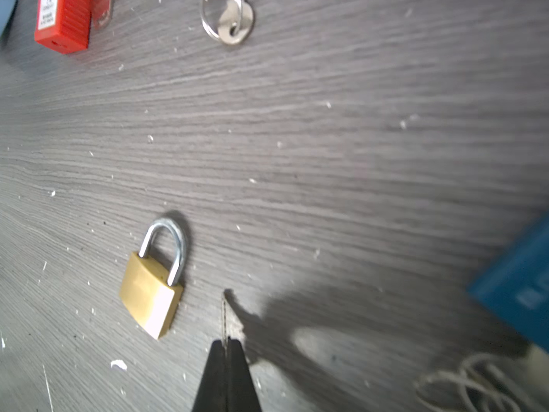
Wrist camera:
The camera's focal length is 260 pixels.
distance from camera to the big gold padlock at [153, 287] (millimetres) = 118
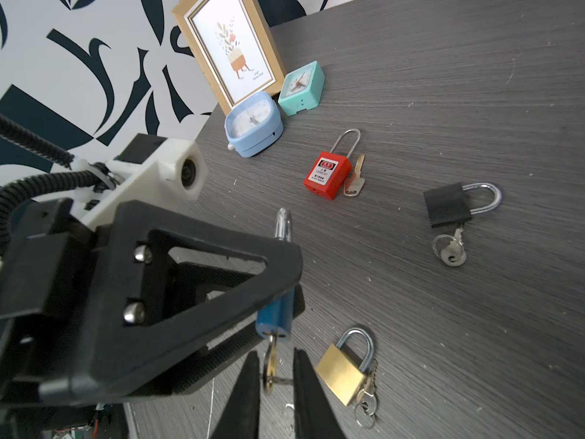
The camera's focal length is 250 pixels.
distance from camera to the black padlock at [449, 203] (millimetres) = 212
